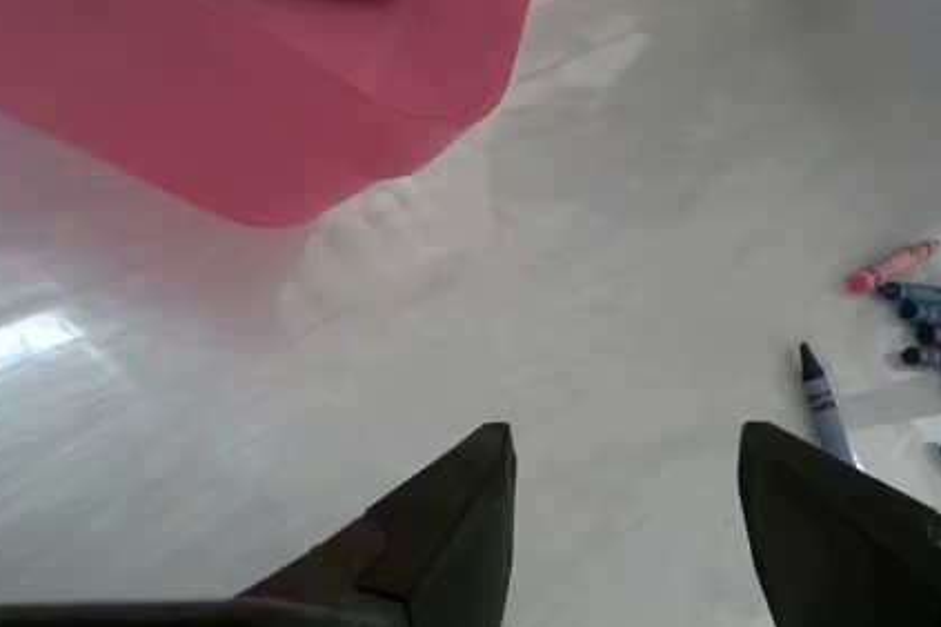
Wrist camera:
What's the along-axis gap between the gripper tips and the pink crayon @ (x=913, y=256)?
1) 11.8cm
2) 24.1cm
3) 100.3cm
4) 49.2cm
2

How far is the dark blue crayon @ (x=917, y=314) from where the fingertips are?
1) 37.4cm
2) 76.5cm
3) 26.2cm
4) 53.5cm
3

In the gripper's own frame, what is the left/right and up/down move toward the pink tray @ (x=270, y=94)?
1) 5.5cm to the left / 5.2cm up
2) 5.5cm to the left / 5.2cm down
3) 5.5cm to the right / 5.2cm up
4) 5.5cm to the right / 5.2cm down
1

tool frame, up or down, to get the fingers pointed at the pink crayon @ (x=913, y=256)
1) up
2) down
2

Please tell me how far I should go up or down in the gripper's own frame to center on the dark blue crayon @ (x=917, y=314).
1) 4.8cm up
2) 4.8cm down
2

